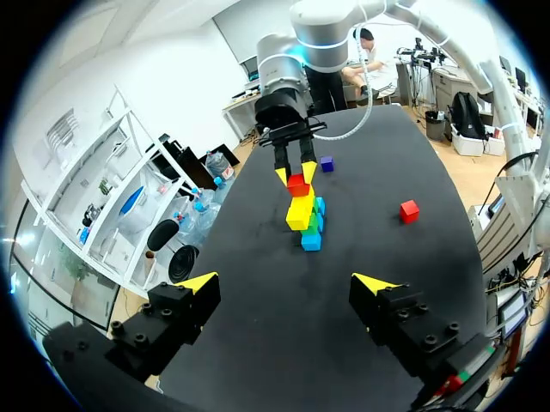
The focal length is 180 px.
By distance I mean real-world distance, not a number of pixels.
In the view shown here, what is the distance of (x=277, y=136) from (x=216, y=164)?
192.0 cm

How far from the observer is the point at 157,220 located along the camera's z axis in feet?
4.074

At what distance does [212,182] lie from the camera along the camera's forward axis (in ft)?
6.605

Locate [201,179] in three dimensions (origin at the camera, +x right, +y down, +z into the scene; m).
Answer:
(-0.930, -0.342, 1.886)

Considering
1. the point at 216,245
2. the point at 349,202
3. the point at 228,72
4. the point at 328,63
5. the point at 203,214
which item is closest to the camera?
the point at 328,63

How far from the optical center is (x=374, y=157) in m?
0.450

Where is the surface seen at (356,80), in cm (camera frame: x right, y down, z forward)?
(82.1, -146.7, 153.6)

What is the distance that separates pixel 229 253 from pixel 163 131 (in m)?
2.174

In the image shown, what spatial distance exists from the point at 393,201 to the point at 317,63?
1.101 ft

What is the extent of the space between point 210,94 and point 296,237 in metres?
2.893

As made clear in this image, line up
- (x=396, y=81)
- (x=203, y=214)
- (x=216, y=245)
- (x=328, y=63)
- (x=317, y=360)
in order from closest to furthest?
1. (x=317, y=360)
2. (x=328, y=63)
3. (x=216, y=245)
4. (x=203, y=214)
5. (x=396, y=81)

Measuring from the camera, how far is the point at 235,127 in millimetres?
2820

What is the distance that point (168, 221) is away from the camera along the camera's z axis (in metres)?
1.079

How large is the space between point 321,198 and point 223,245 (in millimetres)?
281

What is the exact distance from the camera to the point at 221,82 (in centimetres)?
237.8

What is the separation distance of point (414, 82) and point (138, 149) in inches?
137.33

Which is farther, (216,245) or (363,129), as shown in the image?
(363,129)

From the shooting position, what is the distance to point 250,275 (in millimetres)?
368

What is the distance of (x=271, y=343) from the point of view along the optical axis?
253 millimetres

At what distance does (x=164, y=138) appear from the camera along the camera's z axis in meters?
1.638

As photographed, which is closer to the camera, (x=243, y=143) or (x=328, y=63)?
(x=328, y=63)

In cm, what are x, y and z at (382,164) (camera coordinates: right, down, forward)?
(26.6, -12.2, 42.2)

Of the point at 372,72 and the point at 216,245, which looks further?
the point at 372,72
